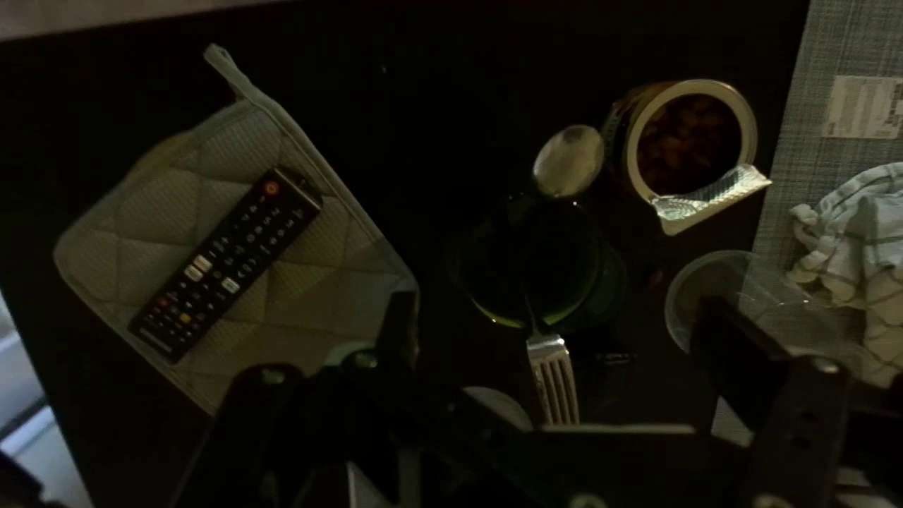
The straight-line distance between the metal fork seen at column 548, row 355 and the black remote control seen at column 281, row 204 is 0.202 meters.
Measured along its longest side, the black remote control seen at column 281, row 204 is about 0.167 meters.
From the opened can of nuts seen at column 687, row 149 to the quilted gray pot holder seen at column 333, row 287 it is 0.270 meters.
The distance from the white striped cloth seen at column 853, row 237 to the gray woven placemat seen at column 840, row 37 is 0.146 meters.
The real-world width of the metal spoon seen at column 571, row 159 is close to 0.039 meters.
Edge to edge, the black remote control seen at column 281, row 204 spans 0.043 meters.
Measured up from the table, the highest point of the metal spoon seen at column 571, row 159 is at 0.135 meters.
